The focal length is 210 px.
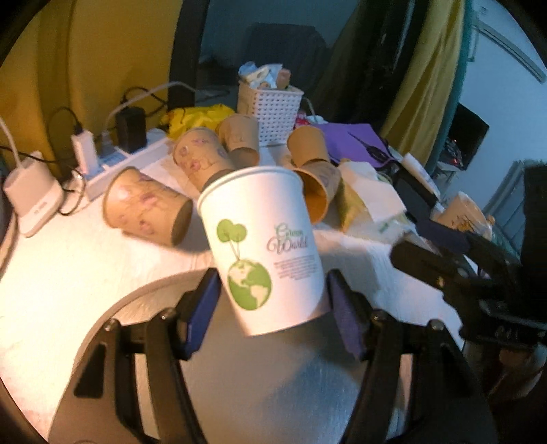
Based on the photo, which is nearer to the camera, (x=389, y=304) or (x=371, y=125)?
(x=389, y=304)

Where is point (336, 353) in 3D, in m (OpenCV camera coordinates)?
(0.059, 0.121, 0.157)

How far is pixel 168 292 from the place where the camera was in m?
0.17

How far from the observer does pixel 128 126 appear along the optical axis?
0.759 ft

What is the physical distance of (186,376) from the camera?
0.395ft

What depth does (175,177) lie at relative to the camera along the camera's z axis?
0.28 metres

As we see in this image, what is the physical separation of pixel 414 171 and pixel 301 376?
42.0 cm

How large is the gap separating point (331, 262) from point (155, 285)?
0.19 meters

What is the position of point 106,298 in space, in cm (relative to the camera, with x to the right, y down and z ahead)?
(-16.0, 7.4, 14.4)

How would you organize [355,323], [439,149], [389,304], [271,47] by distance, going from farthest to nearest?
[439,149] → [271,47] → [389,304] → [355,323]

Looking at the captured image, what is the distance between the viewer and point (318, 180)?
0.718 ft

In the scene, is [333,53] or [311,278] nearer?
[311,278]

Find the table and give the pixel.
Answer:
(62,273)

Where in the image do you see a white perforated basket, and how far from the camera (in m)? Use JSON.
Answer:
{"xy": [274, 109], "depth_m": 0.336}

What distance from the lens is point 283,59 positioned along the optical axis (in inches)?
19.12

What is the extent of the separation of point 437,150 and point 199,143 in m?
1.06

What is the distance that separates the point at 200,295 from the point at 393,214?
23.3 centimetres

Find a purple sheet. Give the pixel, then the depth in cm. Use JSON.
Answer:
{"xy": [349, 140], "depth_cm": 40.9}

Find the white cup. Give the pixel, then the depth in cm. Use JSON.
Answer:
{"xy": [262, 246], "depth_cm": 10.4}

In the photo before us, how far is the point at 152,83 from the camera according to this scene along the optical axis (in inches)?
9.75

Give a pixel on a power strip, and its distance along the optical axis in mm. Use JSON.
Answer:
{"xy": [113, 164], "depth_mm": 238}

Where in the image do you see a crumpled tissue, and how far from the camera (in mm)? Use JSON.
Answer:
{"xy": [369, 191], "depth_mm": 244}

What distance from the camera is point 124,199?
0.16m
